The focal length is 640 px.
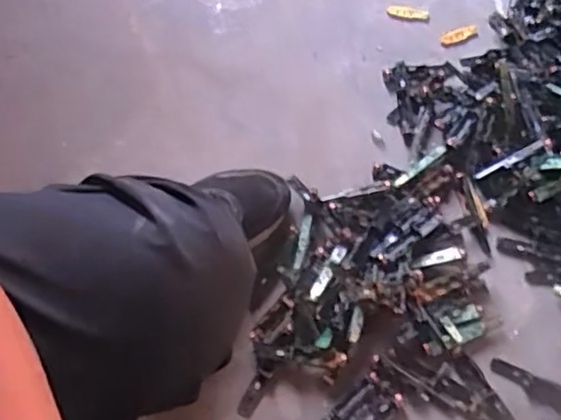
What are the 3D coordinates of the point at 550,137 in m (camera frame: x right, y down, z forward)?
(0.350, -0.095, 0.805)

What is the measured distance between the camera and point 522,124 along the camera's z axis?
0.807m

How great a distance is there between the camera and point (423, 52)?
33.61 inches

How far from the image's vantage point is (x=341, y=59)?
86.1cm

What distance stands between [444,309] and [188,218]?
1.653ft

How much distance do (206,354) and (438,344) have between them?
48.3 centimetres

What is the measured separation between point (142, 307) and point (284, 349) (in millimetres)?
445

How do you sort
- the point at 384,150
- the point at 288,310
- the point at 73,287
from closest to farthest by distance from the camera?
1. the point at 73,287
2. the point at 288,310
3. the point at 384,150

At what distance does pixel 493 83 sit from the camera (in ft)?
2.694

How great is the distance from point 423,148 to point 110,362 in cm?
59.4

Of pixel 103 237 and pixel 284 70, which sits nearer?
pixel 103 237

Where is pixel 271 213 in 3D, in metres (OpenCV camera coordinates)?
(-0.010, 0.002, 0.778)

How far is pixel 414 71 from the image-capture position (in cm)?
84.8

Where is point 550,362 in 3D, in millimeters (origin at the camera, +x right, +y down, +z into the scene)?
(316, 175, 760)

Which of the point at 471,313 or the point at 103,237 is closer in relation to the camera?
the point at 103,237

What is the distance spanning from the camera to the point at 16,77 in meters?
0.846

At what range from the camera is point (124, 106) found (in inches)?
34.68

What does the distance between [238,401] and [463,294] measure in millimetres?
283

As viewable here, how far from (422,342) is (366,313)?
7.0cm

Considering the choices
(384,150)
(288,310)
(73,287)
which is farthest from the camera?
(384,150)

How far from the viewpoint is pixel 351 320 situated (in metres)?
0.728

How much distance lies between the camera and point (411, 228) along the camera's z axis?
30.21 inches
